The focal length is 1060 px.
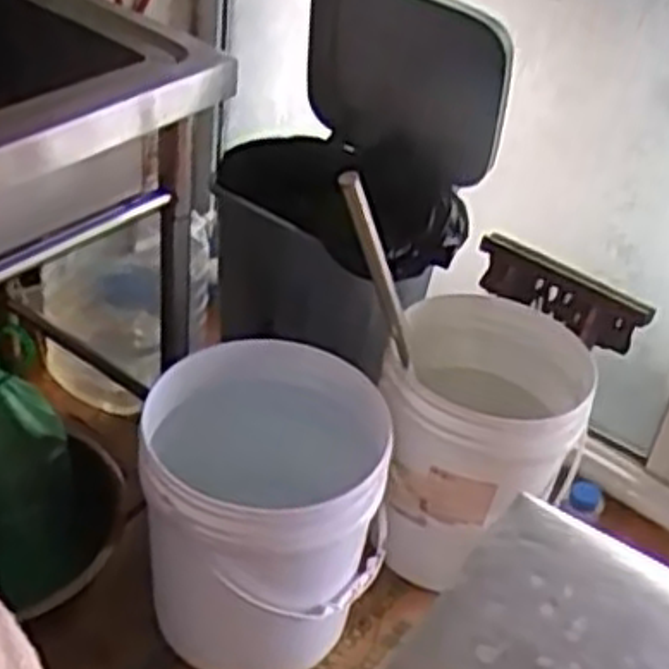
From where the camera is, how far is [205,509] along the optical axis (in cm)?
127.8

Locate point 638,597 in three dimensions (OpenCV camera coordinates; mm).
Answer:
(193, 167, 678)

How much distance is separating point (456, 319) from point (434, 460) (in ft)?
0.855

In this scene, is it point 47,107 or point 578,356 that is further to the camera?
point 578,356

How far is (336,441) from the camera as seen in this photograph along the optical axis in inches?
60.36

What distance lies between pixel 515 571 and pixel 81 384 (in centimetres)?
124.8

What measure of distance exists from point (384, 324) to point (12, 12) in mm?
647

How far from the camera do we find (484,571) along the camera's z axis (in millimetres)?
697

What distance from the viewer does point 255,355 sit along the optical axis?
4.942 ft

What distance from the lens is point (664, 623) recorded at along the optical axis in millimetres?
662

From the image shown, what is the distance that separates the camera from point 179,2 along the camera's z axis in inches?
76.96

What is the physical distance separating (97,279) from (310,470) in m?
0.594

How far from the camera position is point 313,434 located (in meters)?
1.544

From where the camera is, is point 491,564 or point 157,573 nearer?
point 491,564

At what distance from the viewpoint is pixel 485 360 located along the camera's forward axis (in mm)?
1666

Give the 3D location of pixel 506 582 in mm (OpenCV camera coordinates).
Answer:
(110, 159, 685)

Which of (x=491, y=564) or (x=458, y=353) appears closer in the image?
(x=491, y=564)

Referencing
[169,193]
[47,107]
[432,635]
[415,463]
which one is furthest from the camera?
[415,463]

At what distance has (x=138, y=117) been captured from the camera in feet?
4.345

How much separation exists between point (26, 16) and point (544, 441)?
2.892ft

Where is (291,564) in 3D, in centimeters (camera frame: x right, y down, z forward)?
(-5.3, 28.7, 132.8)

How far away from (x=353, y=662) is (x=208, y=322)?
0.714m

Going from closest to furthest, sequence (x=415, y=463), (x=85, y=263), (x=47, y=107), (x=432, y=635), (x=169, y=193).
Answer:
(x=432, y=635), (x=47, y=107), (x=169, y=193), (x=415, y=463), (x=85, y=263)
